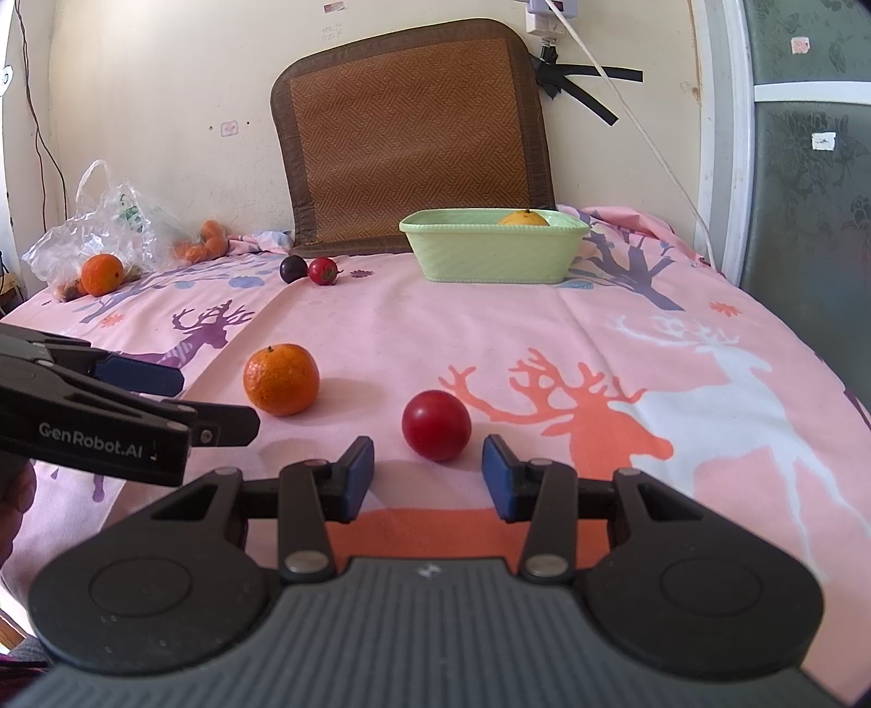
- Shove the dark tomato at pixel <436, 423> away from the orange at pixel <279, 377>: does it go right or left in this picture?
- Right.
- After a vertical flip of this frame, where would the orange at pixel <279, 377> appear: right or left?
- Left.
